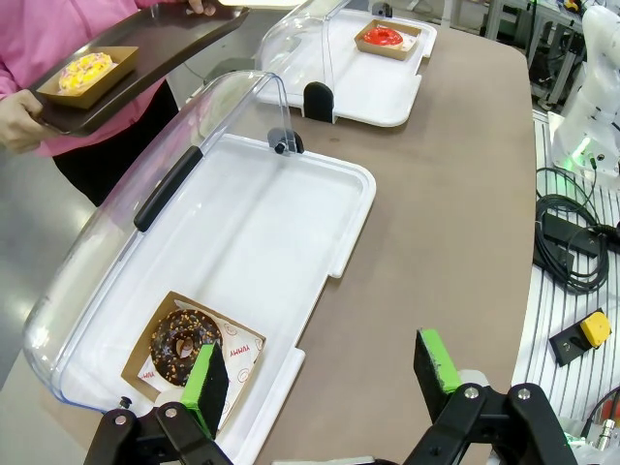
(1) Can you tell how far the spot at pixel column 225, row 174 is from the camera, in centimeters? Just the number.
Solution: 54.7
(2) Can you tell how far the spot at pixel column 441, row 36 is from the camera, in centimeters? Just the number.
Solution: 77.3
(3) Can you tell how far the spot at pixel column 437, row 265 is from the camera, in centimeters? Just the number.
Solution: 44.6
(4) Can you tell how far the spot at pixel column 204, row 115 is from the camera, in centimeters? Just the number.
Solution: 35.0
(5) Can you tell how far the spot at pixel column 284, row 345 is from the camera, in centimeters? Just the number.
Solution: 39.5
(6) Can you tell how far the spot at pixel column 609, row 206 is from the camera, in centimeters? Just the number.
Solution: 63.6
